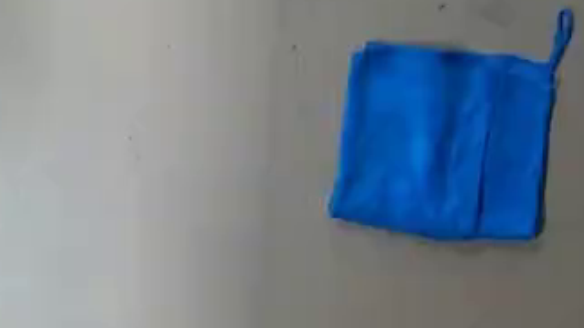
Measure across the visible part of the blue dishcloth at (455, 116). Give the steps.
Actual size: about 16.7 cm
Endpoints: (347, 100), (548, 131)
Size in pixels = sqrt((548 - 347)^2 + (131 - 100)^2) = 203 px
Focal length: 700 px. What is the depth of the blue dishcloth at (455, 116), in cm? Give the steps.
Distance = focal length * actual size / size in pixels = 700 * 16.7 / 203 = 57.6 cm
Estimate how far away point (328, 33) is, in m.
0.567
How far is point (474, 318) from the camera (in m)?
0.597
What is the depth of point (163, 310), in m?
0.604
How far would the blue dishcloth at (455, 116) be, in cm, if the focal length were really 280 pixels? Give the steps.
Distance = focal length * actual size / size in pixels = 280 * 16.7 / 203 = 23.0 cm
